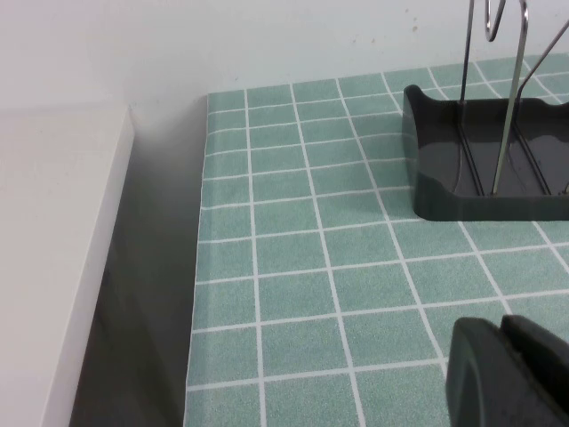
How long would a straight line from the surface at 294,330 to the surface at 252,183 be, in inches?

Estimated: 6.7 inches.

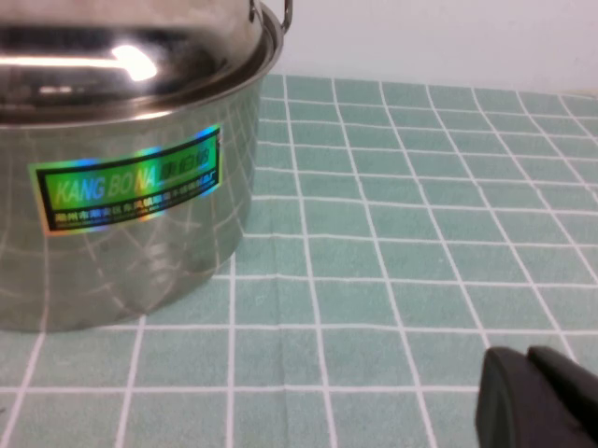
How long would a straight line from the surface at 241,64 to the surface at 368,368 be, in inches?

Estimated: 6.8 inches.

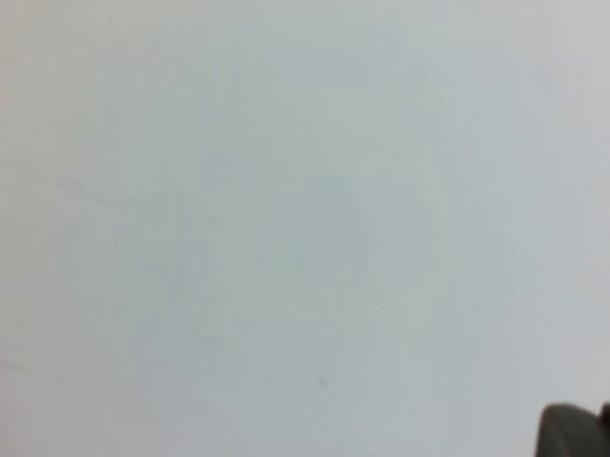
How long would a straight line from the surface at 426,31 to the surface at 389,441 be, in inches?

Estimated: 9.7 inches.

